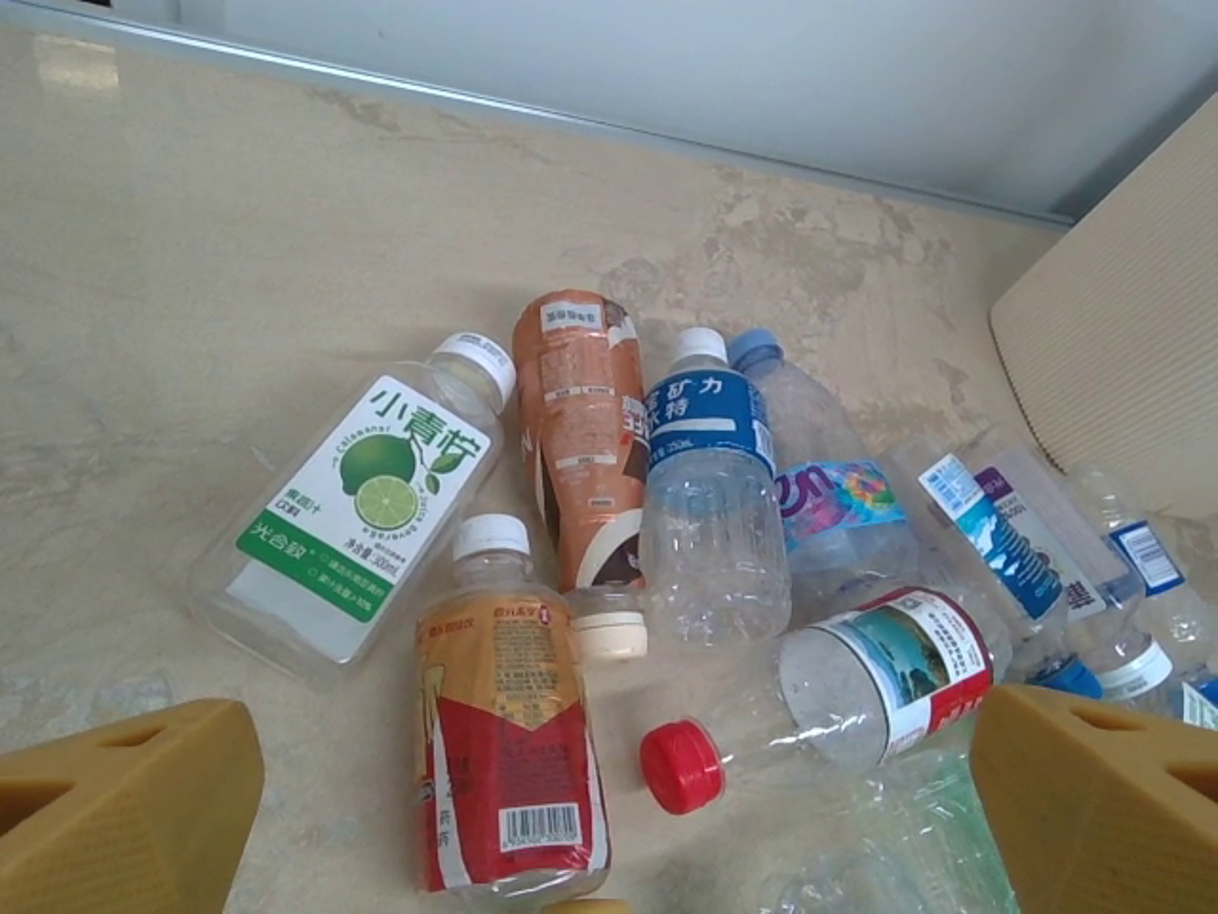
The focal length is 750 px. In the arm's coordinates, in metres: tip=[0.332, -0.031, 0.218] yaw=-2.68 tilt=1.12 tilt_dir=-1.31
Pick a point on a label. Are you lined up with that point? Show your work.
Label: pixel (353, 522)
Going straight down, the gripper lands at: (371, 878)
Error right in the image ≈ -0.032 m
Error up in the image ≈ 0.105 m
Image right, in the arm's axes = (cos(yaw), sin(yaw)) = (cos(-2.68), sin(-2.68)) = (-0.895, -0.445)
Image up, in the arm's axes = (-sin(yaw), cos(yaw)) = (0.445, -0.895)
Move = error right × image right + error up × image up = -0.032 × (-0.895, -0.445) + 0.105 × (0.445, -0.895) = (0.075, -0.080) m
Goal = tip + move = (0.332, -0.031) + (0.075, -0.080) = (0.407, -0.111) m
Distance to move = √(0.075² + (-0.080)²) = 0.110 m
Lined up (within 0.02 m)? 0.110 ≥ 0.02, so no
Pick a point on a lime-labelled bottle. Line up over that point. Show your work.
Lime-labelled bottle: pixel (297, 581)
Going straight down, the gripper lands at: (371, 878)
Error right in the image ≈ -0.045 m
Error up in the image ≈ 0.080 m
Image right, in the arm's axes = (cos(yaw), sin(yaw)) = (cos(-2.68), sin(-2.68)) = (-0.895, -0.445)
Image up, in the arm's axes = (-sin(yaw), cos(yaw)) = (0.445, -0.895)
Move = error right × image right + error up × image up = -0.045 × (-0.895, -0.445) + 0.080 × (0.445, -0.895) = (0.076, -0.052) m
Goal = tip + move = (0.332, -0.031) + (0.076, -0.052) = (0.408, -0.083) m
Distance to move = √(0.076² + (-0.052)²) = 0.092 m
Already lined up (within 0.02 m)? 0.092 ≥ 0.02, so no
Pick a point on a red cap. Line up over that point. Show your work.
Red cap: pixel (678, 756)
Going straight down, the gripper lands at: (371, 878)
Error right in the image ≈ 0.099 m
Error up in the image ≈ 0.041 m
Image right, in the arm's axes = (cos(yaw), sin(yaw)) = (cos(-2.68), sin(-2.68)) = (-0.895, -0.445)
Image up, in the arm's axes = (-sin(yaw), cos(yaw)) = (0.445, -0.895)
Move = error right × image right + error up × image up = 0.099 × (-0.895, -0.445) + 0.041 × (0.445, -0.895) = (-0.070, -0.081) m
Goal = tip + move = (0.332, -0.031) + (-0.070, -0.081) = (0.262, -0.112) m
Distance to move = √((-0.070)² + (-0.081)²) = 0.107 m
Already lined up (within 0.02 m)? 0.107 ≥ 0.02, so no
